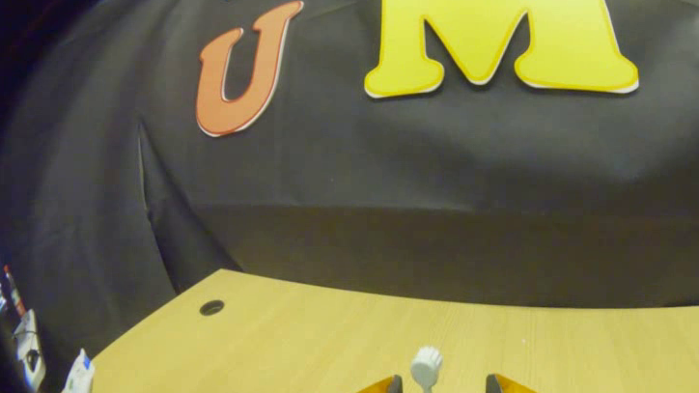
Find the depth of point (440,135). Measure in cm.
about 36.3 cm

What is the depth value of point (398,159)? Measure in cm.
about 39.9 cm

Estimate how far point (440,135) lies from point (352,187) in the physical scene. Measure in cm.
about 14.9 cm

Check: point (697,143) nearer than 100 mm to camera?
no

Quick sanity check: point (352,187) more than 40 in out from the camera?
no

